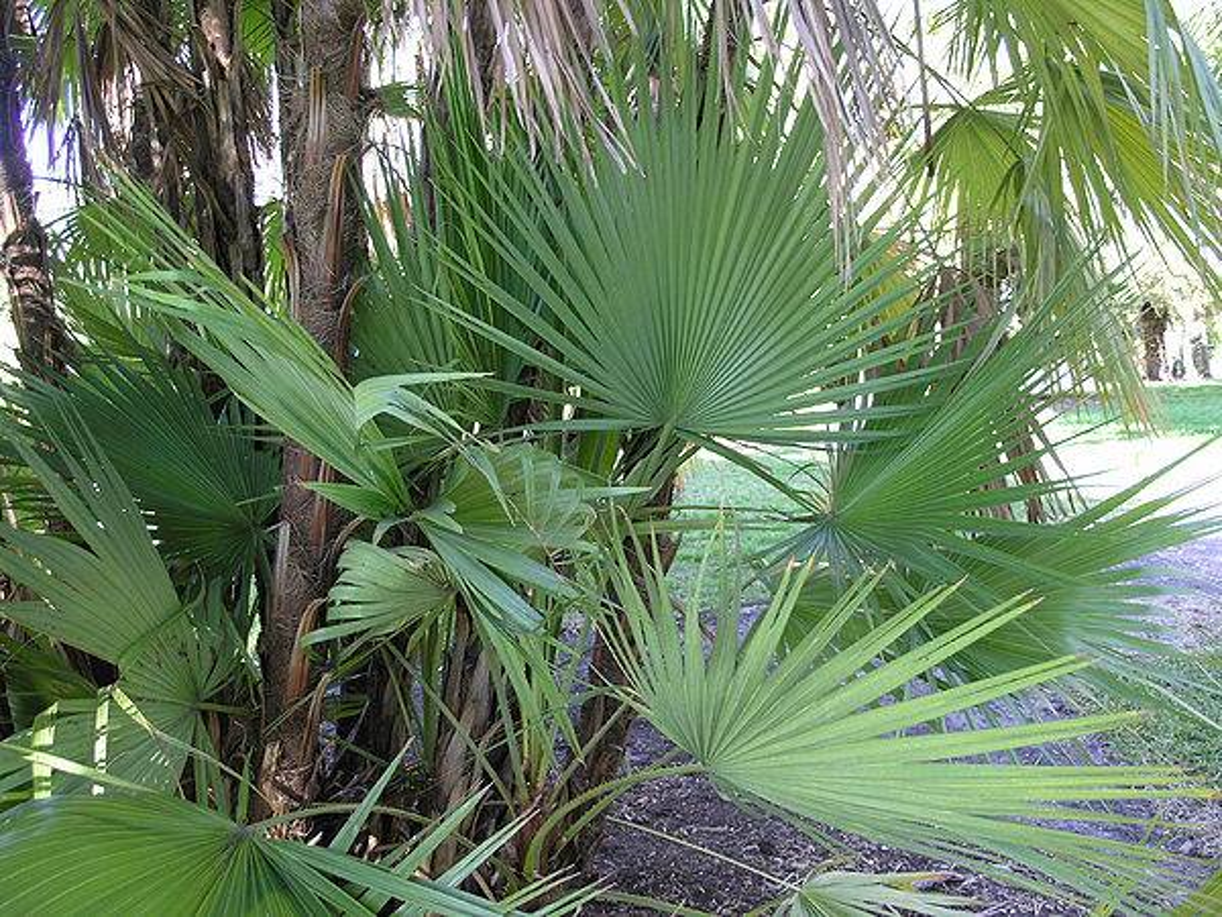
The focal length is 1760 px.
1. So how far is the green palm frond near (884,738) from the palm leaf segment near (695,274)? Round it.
0.7 m
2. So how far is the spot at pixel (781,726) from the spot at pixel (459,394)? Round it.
0.8 m
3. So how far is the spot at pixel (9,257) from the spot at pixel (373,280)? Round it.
0.7 m
